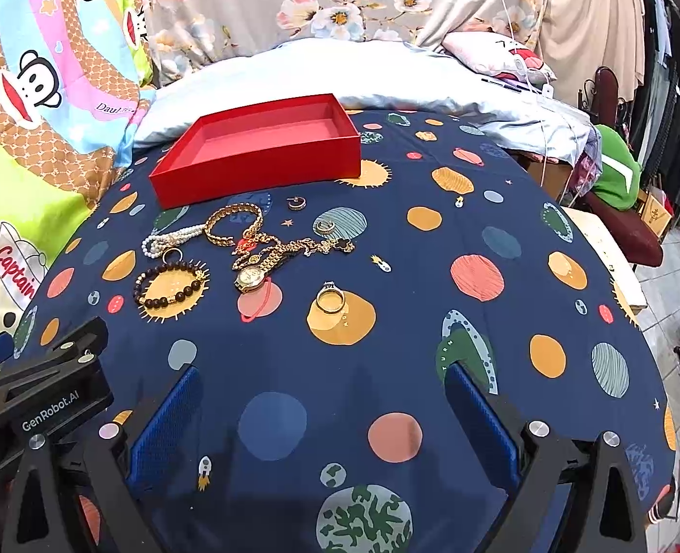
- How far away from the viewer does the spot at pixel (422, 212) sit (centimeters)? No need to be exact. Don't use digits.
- Twenty-eight centimetres
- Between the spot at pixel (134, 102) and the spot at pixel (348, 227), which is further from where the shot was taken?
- The spot at pixel (134, 102)
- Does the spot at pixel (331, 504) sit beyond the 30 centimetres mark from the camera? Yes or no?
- No
